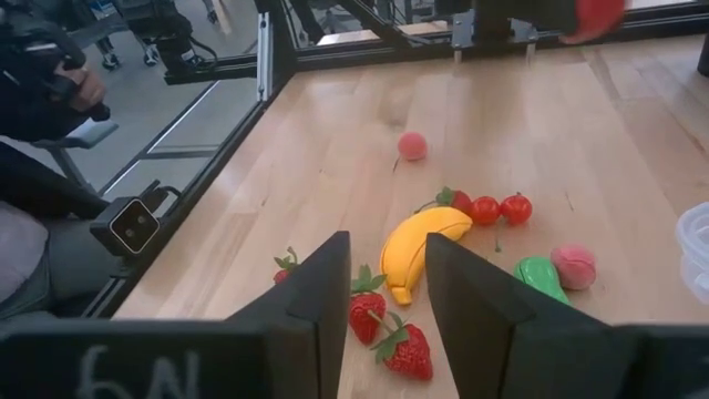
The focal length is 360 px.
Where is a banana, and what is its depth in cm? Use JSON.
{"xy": [441, 220], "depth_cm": 30.2}
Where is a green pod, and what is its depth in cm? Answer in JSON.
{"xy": [535, 270], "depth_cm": 25.3}
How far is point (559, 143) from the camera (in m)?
0.39
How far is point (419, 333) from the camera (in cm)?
24.0
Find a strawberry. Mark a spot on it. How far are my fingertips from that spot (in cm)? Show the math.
Where the fingertips would meet: at (388, 259), depth ≈ 10.9 cm
Strawberry: at (368, 303), depth ≈ 25.7 cm
Ahead = object depth - fingertip depth = 25.7 - 10.9 = 14.8 cm
Right of the fingertips ≈ 0.0 cm
Down from the fingertips ≈ 5.6 cm
Distance = √(ahead² + right² + down²) = √(14.8² + 0.0² + 5.6²) = 15.8 cm
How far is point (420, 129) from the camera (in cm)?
46.3
